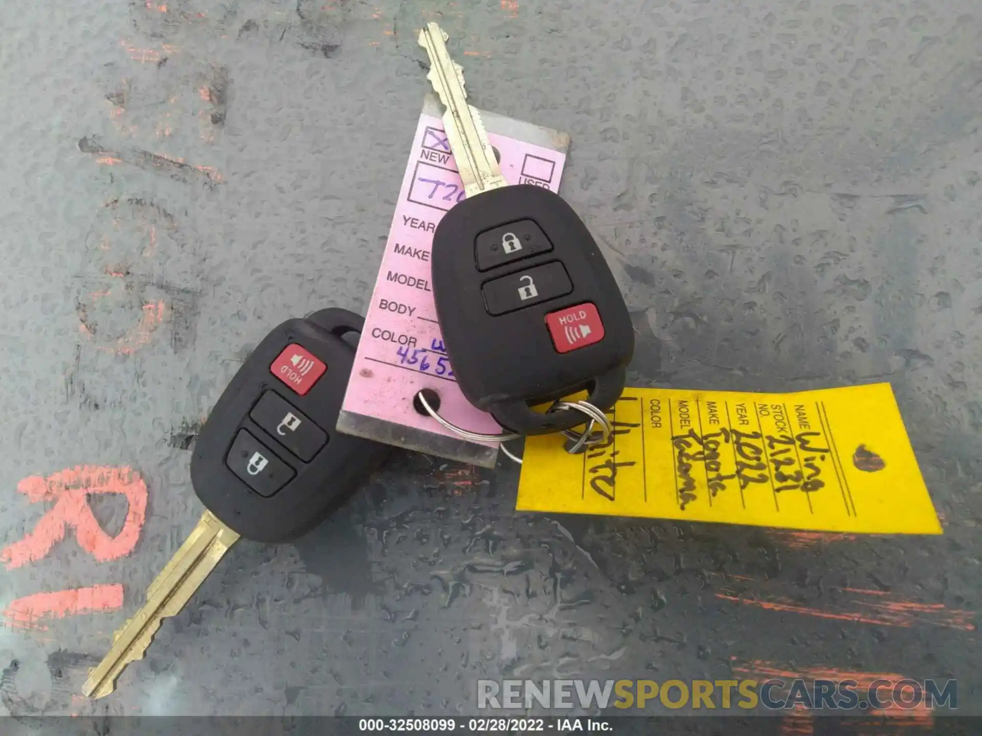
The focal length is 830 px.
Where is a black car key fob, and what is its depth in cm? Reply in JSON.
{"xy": [528, 308], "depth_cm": 16.9}
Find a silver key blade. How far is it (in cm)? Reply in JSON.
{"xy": [162, 600], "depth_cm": 19.3}
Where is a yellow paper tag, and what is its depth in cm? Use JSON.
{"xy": [743, 463], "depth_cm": 17.4}
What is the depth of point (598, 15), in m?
0.23
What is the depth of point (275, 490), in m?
0.18
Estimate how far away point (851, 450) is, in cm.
17.5
